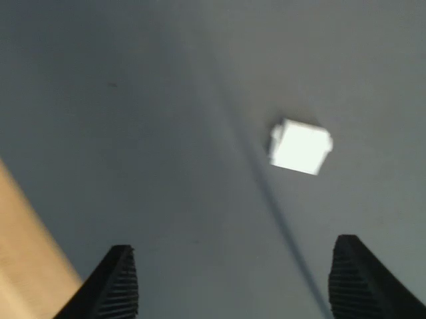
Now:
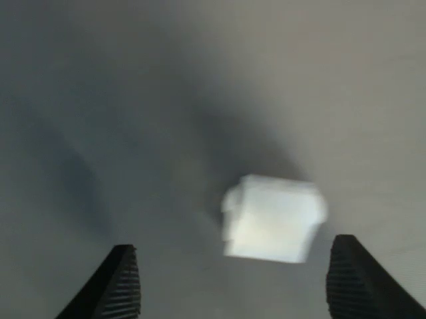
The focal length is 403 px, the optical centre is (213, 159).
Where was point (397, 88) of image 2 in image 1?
[379, 75]
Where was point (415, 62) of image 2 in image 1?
[390, 60]
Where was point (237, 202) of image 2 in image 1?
[279, 135]
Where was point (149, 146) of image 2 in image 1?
[230, 98]
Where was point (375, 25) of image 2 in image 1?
[368, 37]
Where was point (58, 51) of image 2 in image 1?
[189, 38]
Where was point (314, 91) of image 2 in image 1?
[330, 72]
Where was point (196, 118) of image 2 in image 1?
[260, 83]
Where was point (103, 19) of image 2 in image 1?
[216, 23]
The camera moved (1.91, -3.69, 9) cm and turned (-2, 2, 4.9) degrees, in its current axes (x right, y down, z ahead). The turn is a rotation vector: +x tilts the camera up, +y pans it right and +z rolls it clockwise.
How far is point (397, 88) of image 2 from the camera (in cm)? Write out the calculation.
Same point in image 1: (379, 75)
Lens distortion: small
Without the rotation = (379, 75) rotated by (2, -2, -4.9) degrees = (356, 48)
Shift in x = 356 - 397 = -41 px
Pixels from centre = 356 - 213 = 143 px
Depth = (focal length · move right - pixels from centre · move ahead) / shift = (403 · 1.91 - 143 · 9) / (-41) = (769.73 - 1287) / (-41) = -517.27 / (-41) = 12.6 cm
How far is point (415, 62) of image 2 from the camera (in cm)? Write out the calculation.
Same point in image 1: (390, 60)
Lens distortion: small
Without the rotation = (390, 60) rotated by (2, -2, -4.9) degrees = (366, 32)
Shift in x = 366 - 415 = -49 px
Pixels from centre = 366 - 213 = 153 px
Depth = (focal length · move right - pixels from centre · move ahead) / shift = (403 · 1.91 - 153 · 9) / (-49) = (769.73 - 1377) / (-49) = -607.27 / (-49) = 12.4 cm
